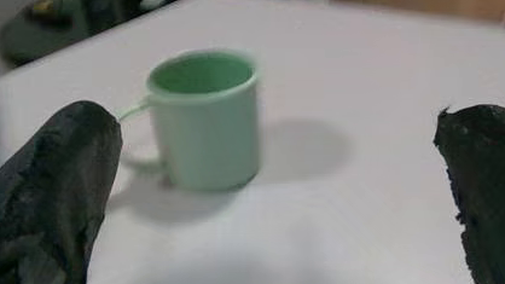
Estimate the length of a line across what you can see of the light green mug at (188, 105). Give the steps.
True size: about 10.1 cm
Endpoints: (187, 54), (191, 189)
Size in pixels = sqrt((191 - 187)^2 + (189 - 54)^2) = 135 px
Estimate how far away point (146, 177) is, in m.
0.369
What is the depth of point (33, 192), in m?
0.065
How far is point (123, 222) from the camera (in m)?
0.329
